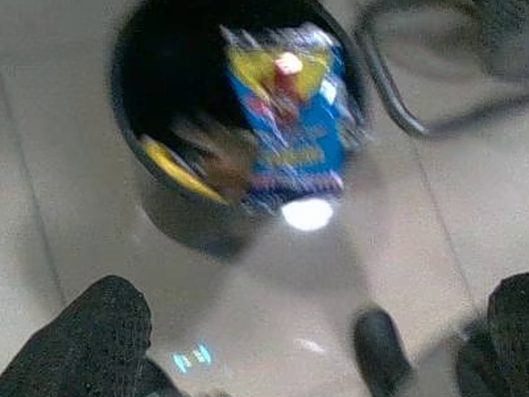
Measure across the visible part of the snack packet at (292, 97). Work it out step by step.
True size ≈ 15.4 cm
Edges: (284, 29), (304, 195)
Apparent size = √((304 − 284)² + (195 − 29)²) = 167 px
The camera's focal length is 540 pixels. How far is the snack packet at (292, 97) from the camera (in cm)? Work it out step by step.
Distance = focal length × true size ÷ apparent size = 540 × 15.4 ÷ 167 = 49.8 cm
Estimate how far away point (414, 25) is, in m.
0.858
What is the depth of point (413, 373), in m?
0.581
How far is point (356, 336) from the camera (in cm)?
72.5
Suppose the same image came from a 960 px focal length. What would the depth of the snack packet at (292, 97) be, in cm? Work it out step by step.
Distance = focal length × true size ÷ apparent size = 960 × 15.4 ÷ 167 = 88.5 cm
